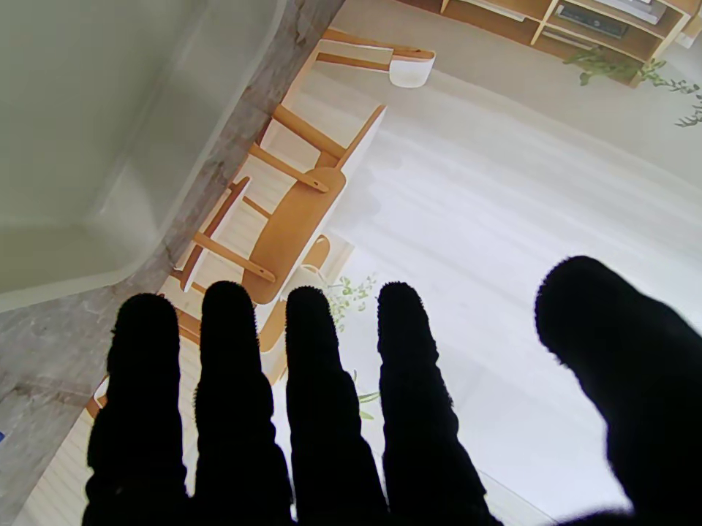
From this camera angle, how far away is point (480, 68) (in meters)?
0.448

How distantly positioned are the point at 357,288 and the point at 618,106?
1.085 feet

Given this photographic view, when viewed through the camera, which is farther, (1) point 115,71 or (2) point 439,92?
(2) point 439,92

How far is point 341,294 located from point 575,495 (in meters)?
0.291

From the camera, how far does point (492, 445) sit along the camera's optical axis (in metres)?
0.381

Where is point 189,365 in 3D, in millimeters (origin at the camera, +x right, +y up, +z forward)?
(-186, -118, 457)

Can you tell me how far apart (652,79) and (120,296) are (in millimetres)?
584

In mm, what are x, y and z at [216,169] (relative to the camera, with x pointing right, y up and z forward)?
(-143, 99, 423)

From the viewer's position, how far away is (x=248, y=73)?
26.9 cm

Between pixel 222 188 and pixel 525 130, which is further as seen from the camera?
pixel 222 188

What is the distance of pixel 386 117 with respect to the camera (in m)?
0.459

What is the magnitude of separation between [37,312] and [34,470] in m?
0.268

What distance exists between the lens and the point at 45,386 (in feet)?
1.145

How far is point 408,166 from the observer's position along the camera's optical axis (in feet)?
1.451

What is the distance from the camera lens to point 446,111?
44.6 cm

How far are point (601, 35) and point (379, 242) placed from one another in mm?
326

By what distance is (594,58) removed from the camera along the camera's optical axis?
424mm

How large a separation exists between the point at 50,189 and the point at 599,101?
486mm

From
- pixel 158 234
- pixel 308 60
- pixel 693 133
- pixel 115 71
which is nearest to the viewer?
pixel 115 71

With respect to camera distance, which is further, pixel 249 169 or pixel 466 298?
pixel 249 169

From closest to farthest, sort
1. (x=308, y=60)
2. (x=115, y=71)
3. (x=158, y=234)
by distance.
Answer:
(x=115, y=71)
(x=158, y=234)
(x=308, y=60)

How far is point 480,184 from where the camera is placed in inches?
16.65

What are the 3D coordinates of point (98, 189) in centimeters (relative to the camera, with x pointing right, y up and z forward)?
(-16.2, 4.7, 25.6)
